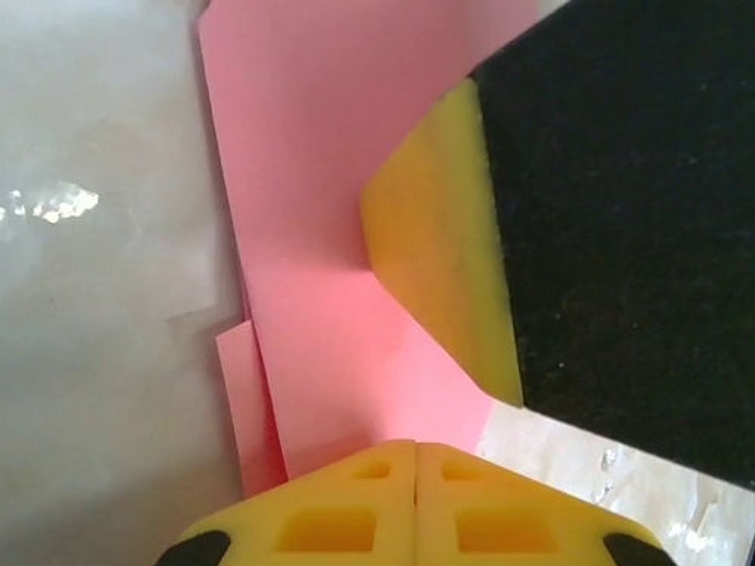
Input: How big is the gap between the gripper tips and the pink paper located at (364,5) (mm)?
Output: Around 81 millimeters, I'd say.
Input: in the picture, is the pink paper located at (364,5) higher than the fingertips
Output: Yes.
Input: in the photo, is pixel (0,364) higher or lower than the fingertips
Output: Pixel (0,364) is higher in the photo.
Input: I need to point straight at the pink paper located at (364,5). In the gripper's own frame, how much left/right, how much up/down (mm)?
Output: Go 10 millimeters left and 66 millimeters up.
